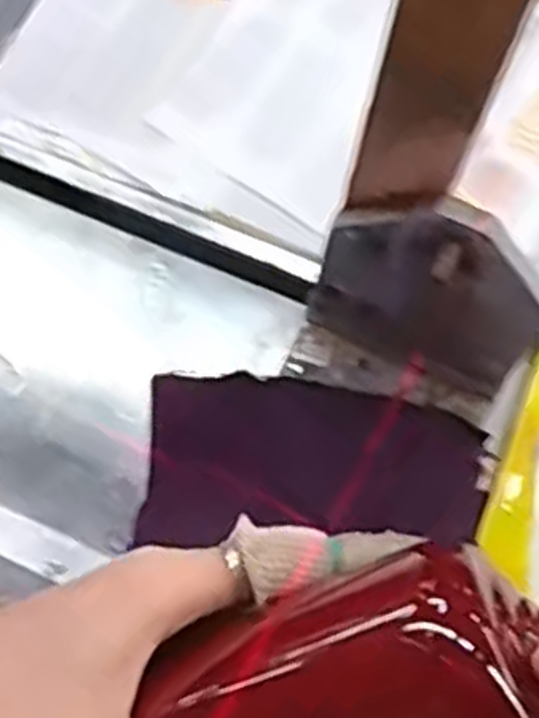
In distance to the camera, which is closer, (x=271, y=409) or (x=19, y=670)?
(x=19, y=670)

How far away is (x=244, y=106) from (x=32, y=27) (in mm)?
128

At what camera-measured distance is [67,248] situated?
0.511 m

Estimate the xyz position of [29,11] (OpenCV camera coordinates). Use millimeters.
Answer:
(-136, -195, 542)

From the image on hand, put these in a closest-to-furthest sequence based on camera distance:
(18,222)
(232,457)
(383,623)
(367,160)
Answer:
1. (383,623)
2. (367,160)
3. (232,457)
4. (18,222)

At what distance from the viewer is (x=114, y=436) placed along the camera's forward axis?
18.37 inches

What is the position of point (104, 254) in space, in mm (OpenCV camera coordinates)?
(-88, -55, 510)

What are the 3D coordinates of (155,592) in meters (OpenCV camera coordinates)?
(-0.034, 0.070, 0.286)

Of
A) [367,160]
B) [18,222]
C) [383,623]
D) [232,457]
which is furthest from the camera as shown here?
[18,222]

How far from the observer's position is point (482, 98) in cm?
32.7

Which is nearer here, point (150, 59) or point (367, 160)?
point (367, 160)

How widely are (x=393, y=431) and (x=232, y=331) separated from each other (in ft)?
0.317

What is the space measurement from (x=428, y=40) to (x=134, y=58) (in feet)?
0.850

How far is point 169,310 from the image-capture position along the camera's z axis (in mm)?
496

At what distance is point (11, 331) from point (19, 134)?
105 mm

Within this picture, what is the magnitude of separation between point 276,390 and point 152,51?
207mm

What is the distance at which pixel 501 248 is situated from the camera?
14.87 inches

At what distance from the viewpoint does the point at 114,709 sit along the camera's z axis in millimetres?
264

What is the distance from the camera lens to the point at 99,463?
0.462 metres

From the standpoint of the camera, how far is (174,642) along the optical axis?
28.4 centimetres

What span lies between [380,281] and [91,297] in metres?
0.157

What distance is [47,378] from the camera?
1.569 ft
